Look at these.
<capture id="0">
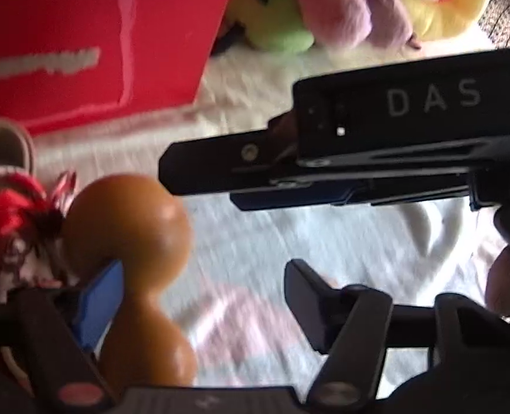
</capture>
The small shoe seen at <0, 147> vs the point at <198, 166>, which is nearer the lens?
The point at <198, 166>
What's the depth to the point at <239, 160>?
Around 12.9 cm
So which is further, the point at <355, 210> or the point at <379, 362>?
The point at <355, 210>
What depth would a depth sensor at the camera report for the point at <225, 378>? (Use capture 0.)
Around 19.9 cm
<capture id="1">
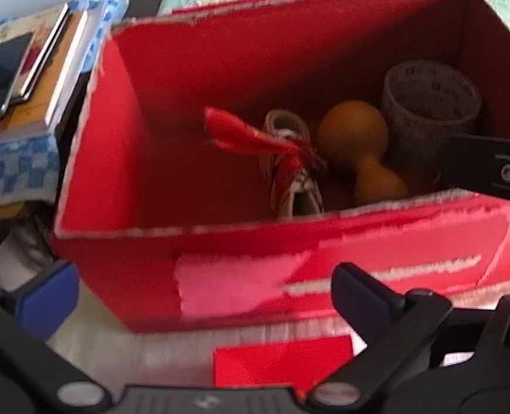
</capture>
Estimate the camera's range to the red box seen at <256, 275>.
Around 21.6 cm
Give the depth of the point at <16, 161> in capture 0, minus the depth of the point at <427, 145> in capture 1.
-12.2 cm
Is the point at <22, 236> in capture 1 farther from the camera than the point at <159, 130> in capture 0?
Yes
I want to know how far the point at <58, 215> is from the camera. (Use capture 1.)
Around 19.3 cm
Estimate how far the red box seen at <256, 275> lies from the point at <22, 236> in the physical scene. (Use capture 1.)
Around 87.9 cm
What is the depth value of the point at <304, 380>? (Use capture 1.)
Around 22.3 cm
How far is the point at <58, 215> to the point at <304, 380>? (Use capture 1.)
Around 15.3 cm
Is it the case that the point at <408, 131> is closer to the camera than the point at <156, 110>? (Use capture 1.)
Yes
